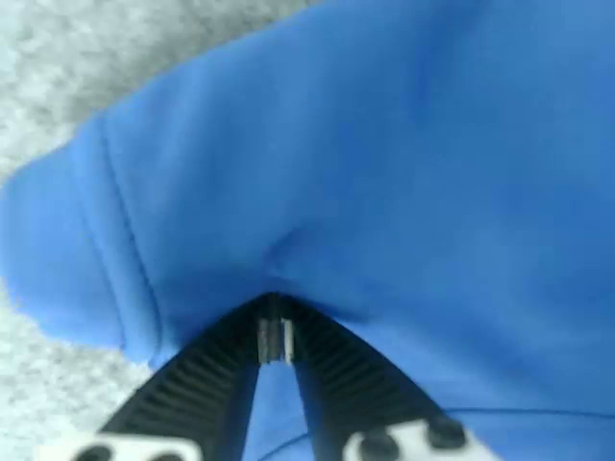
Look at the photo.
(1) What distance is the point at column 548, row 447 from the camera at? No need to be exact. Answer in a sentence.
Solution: The point at column 548, row 447 appears at a camera distance of 14 cm.
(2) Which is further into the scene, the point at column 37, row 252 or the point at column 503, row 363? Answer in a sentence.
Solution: Between the point at column 37, row 252 and the point at column 503, row 363, the one lying at greater depth is the point at column 503, row 363.
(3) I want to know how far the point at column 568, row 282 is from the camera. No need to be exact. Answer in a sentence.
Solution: The point at column 568, row 282 lies at roughly 12 cm from the camera.
